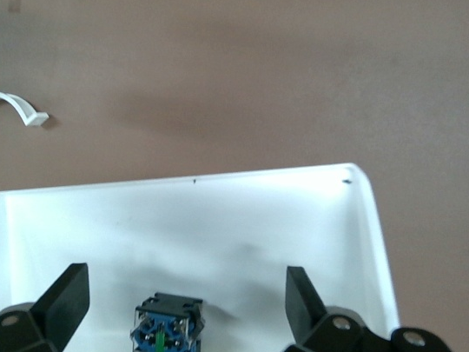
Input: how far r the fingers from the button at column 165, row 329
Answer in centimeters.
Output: 5.2 centimeters.
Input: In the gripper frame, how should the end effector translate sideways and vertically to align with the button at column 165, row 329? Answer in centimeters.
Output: Left: 1.6 centimeters; down: 4.5 centimeters.
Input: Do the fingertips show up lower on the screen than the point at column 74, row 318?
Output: No.
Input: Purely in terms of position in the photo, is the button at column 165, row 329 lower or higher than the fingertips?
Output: Lower.
